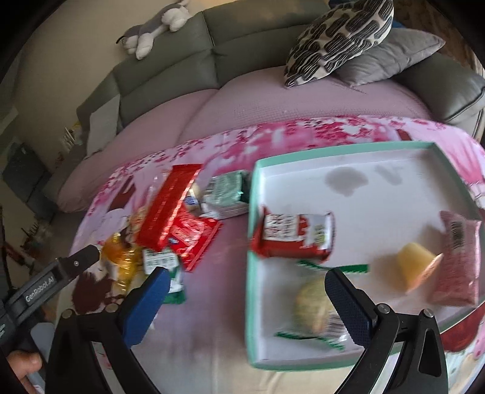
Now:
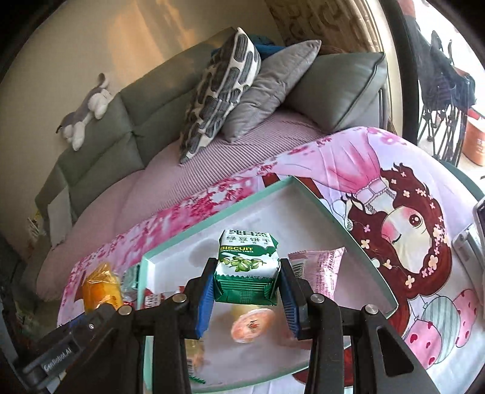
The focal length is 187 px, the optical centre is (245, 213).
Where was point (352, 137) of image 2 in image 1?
[461, 137]
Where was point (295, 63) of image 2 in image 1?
[421, 47]
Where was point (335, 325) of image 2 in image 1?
on the gripper
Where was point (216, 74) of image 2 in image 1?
[355, 18]
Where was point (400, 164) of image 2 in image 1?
out of view
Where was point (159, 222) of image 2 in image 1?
[266, 133]
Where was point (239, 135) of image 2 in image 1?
[359, 82]
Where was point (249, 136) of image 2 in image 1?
[367, 88]
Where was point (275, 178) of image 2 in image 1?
[408, 137]
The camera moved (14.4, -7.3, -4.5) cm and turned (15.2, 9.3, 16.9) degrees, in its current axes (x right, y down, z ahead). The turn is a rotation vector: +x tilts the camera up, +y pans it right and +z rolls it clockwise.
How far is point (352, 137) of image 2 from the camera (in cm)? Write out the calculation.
In image 1: (461, 137)
Lens distortion: too large to triangulate
Depth by eye: about 32.1 cm
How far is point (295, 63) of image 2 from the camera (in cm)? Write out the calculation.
In image 1: (421, 47)
Lens distortion: too large to triangulate
Depth by eye: about 36.4 cm
